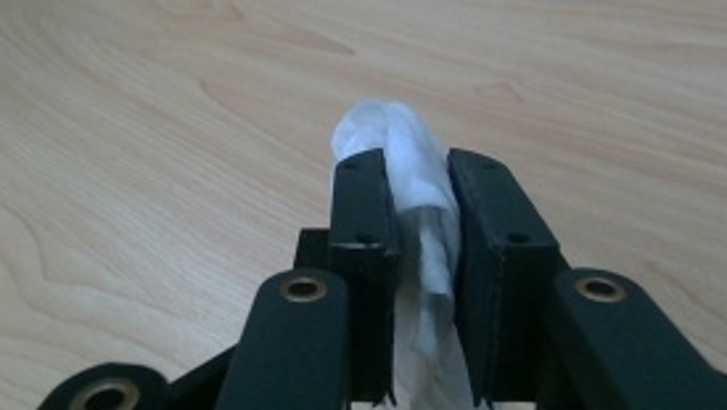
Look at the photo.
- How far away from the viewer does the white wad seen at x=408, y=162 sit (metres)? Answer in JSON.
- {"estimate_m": 0.105}
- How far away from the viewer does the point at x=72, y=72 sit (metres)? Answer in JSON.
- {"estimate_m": 0.295}
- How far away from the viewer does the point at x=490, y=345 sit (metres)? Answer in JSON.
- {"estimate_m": 0.080}
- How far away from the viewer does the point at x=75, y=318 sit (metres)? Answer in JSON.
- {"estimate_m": 0.209}
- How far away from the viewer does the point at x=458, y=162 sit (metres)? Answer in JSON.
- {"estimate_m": 0.105}
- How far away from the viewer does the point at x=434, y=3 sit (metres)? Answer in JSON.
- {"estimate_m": 0.293}
